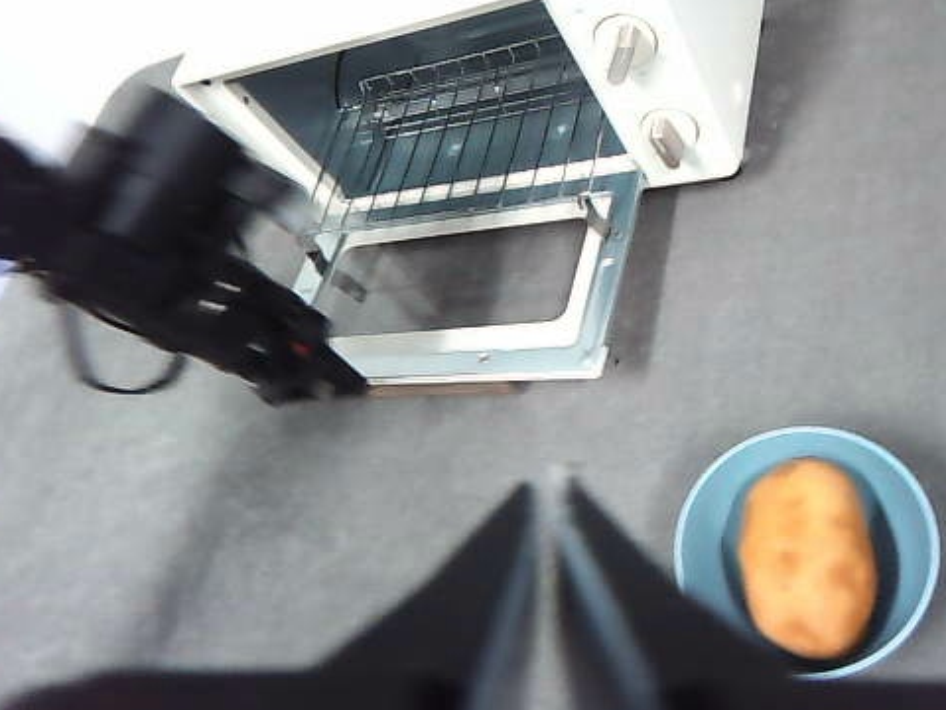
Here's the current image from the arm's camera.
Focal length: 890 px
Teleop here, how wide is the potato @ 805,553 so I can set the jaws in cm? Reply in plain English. I'd put it at 6.2 cm.
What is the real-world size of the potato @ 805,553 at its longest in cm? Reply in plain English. My estimate is 9.2 cm.
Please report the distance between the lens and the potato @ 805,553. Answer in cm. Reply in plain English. Somewhere near 41.4 cm.
